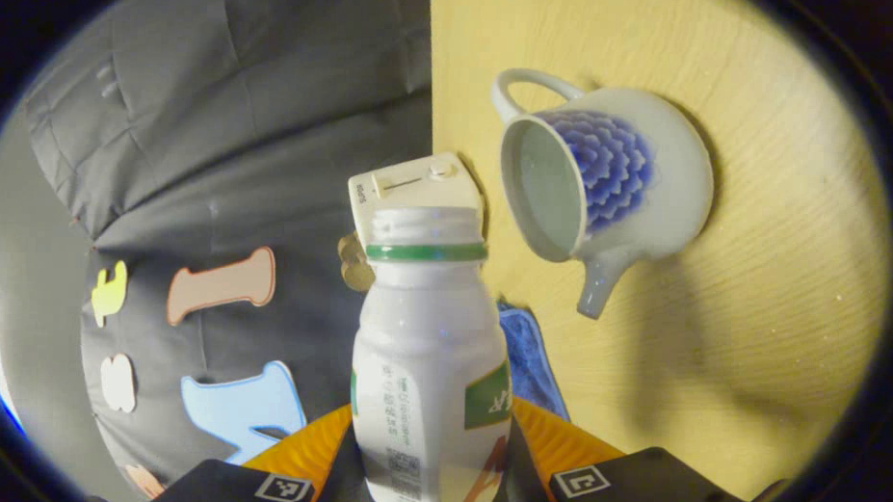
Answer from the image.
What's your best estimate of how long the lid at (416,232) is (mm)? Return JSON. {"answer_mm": 34}
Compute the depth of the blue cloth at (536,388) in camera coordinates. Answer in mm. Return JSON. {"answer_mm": 315}
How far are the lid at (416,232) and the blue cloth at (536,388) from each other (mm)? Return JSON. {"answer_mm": 314}
